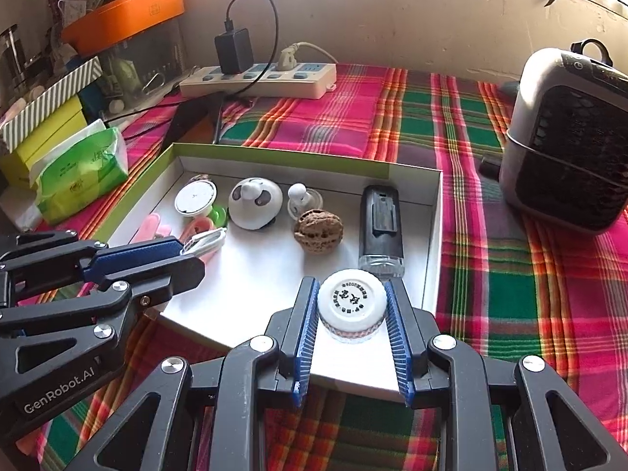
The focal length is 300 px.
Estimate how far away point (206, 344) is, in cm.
14.2
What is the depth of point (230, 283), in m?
0.182
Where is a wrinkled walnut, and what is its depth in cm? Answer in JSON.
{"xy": [320, 228], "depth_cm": 18.1}
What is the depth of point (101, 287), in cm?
8.9
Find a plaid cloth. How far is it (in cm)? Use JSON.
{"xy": [583, 309], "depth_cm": 15.4}
